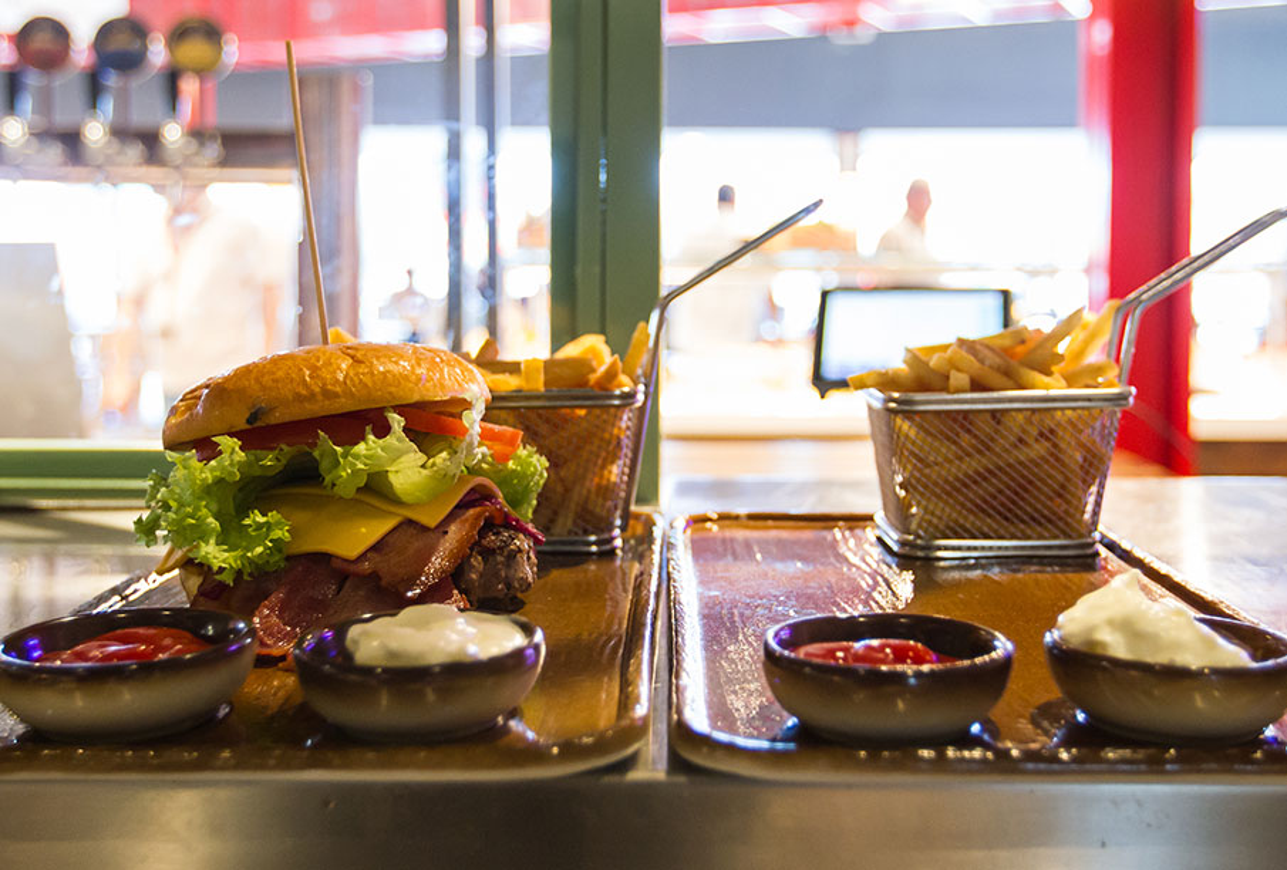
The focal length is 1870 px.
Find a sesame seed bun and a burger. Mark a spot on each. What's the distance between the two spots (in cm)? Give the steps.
Sesame seed bun: pixel (323, 387), depth ~ 62.0 cm
Burger: pixel (343, 489), depth ~ 62.3 cm
Gap in the image plane ~ 3.5 cm
Depth gap = 62.3 - 62.0 = 0.3 cm
Total distance = sqrt(gap in the image plane**2 + depth gap**2) = sqrt(3.5**2 + 0.3**2) = 3.5 cm
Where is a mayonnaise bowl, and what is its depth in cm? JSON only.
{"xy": [417, 685], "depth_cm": 49.0}
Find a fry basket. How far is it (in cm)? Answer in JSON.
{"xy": [600, 432], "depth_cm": 74.8}
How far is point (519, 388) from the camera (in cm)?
74.6
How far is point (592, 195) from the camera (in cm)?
93.0
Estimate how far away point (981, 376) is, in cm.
71.6
